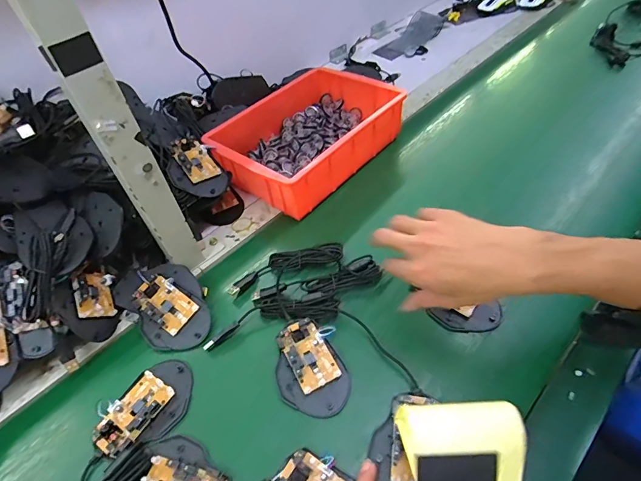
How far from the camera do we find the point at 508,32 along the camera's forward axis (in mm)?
893

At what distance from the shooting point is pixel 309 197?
55.7 centimetres

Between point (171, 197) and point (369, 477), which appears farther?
point (171, 197)

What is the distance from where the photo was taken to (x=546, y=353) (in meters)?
0.406

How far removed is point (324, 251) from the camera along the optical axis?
0.506 metres

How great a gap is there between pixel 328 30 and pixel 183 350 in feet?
5.496

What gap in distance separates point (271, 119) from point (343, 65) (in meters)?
0.293

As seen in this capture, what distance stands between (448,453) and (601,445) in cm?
31.1

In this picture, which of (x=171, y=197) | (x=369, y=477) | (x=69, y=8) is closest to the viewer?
(x=69, y=8)

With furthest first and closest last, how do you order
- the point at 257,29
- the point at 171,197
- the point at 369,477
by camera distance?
the point at 257,29, the point at 171,197, the point at 369,477

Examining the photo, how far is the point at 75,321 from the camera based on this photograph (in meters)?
0.433

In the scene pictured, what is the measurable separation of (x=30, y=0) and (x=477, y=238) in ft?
1.294

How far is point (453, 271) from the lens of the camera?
33.9 centimetres

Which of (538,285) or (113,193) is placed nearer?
(538,285)

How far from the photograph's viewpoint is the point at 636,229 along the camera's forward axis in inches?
20.08

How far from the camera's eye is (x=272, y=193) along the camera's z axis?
56.1 cm

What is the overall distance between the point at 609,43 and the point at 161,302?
95.9 cm

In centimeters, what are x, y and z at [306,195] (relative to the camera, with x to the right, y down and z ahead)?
(-2.0, -6.4, 54.7)

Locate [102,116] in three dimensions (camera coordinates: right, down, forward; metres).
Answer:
(-0.199, -0.113, 0.350)

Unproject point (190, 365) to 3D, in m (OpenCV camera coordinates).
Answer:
(-0.148, 0.143, 0.440)

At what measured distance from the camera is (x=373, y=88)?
2.159 feet

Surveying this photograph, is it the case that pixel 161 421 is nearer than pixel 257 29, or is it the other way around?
pixel 161 421

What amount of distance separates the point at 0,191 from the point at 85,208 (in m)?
0.083
